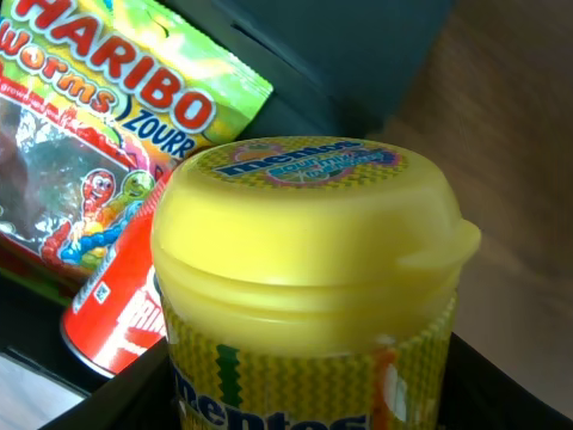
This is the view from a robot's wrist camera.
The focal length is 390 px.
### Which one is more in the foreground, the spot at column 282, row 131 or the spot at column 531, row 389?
the spot at column 282, row 131

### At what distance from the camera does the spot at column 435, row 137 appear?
around 25.5cm

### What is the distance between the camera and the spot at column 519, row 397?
around 6.2cm

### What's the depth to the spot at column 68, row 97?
around 20.0cm

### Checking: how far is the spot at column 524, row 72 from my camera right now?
around 25.3cm

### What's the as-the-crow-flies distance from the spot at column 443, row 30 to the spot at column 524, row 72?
around 6.4cm

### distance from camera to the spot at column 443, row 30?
around 24.5cm

